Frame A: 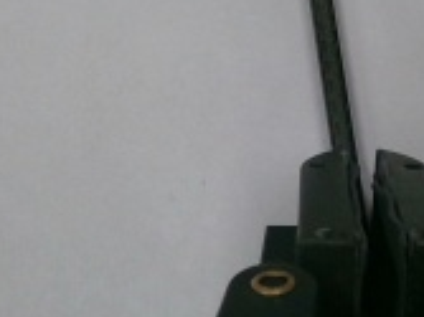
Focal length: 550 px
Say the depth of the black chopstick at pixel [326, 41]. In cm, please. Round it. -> 12 centimeters
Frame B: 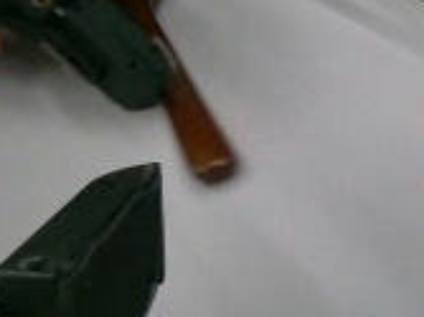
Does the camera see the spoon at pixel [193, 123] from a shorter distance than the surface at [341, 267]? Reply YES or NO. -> NO
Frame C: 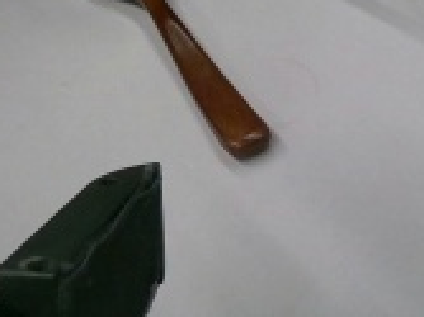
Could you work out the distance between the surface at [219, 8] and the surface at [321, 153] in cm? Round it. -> 10 centimeters
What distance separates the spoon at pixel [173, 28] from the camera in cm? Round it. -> 23 centimeters
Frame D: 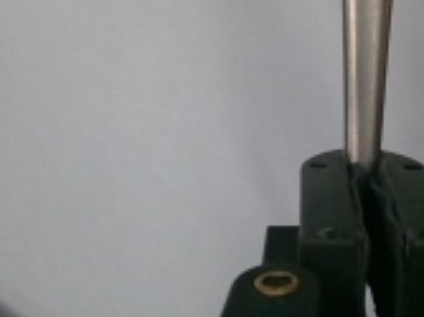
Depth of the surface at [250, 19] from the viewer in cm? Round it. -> 16 centimeters
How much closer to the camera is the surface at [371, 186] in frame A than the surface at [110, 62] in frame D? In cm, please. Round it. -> 8 centimeters
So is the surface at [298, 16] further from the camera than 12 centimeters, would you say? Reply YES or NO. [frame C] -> YES
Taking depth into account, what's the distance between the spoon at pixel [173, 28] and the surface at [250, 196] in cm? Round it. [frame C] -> 9 centimeters
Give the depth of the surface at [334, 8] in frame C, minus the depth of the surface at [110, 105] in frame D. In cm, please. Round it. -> 7 centimeters
